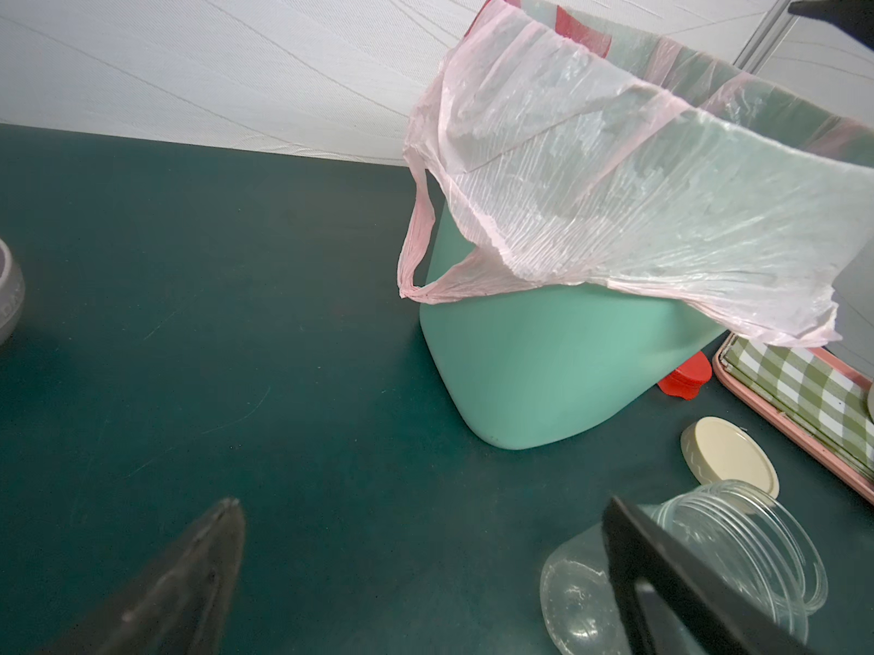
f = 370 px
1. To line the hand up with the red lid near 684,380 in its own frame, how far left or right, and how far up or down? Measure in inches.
Move 11.3 inches right and 6.0 inches down.
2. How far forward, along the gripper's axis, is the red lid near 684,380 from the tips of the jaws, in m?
About 0.266 meters.
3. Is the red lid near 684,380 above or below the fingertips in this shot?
In the shot, the red lid near 684,380 is above the fingertips.
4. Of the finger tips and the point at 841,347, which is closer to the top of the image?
The point at 841,347 is closer to the top edge than the finger tips.
